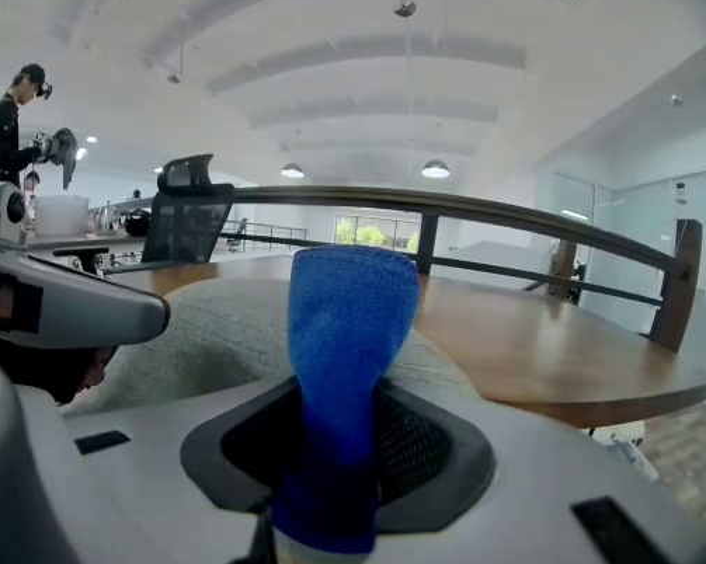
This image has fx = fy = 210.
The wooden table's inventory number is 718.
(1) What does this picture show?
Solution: It shows a close-up wrist-camera view of a gripper holding a piece of cloth near a wooden table in a bright, white-ceilinged room.
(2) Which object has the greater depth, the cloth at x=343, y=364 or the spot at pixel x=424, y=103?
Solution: My answer is the spot at pixel x=424, y=103.
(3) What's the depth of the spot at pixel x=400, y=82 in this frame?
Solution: Looks like 2.6 m.
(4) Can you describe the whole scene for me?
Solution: A piece of fabric stands upright in the gripper close to the camera, with a grey-green rounded surface and a wooden tabletop behind it. Beyond the table are a dark railing, an office chair and, at the left, a person wearing a cap and holding some equipment. The room is bright, with a white ceiling, hanging lamps and a window showing greenery.
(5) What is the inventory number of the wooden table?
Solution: The wooden table's inventory number is 718.
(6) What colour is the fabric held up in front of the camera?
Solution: Blue
